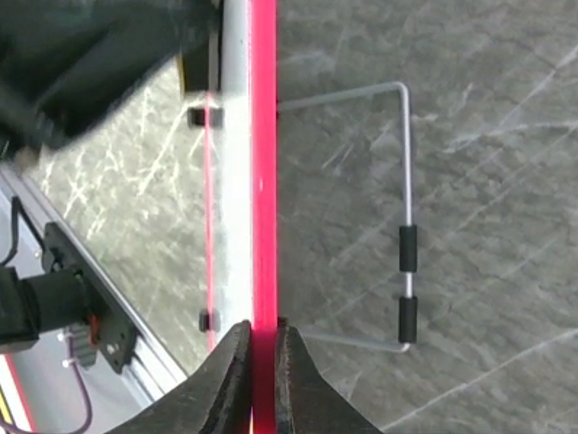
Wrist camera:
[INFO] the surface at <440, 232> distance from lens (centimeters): 31.5
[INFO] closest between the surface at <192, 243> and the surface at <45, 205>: surface at <192, 243>
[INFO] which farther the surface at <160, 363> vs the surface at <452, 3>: surface at <160, 363>
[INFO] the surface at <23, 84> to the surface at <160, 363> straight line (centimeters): 38.6
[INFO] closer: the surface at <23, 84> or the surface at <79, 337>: surface at <23, 84>
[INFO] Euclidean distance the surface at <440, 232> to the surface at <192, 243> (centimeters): 23.5
